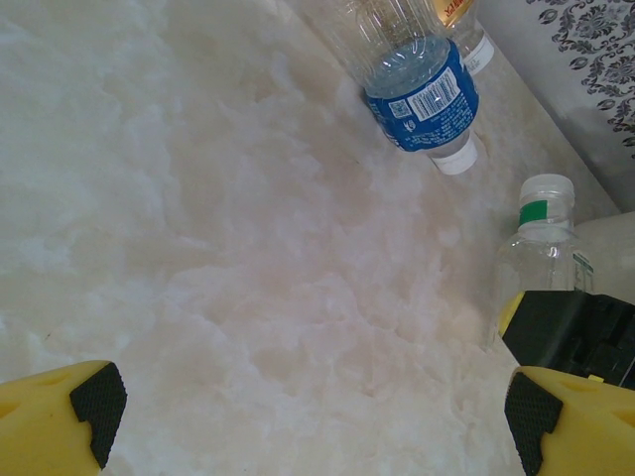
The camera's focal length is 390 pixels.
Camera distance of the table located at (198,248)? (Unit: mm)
It's roughly 196 millimeters from the lens.

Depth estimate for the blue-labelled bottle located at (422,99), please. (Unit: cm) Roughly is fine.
It's 23 centimeters away.

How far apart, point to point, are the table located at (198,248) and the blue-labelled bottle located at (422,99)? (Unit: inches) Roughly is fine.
It comes to 6 inches.

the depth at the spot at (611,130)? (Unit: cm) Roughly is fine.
42 centimeters, roughly.

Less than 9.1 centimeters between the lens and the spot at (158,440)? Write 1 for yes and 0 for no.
0

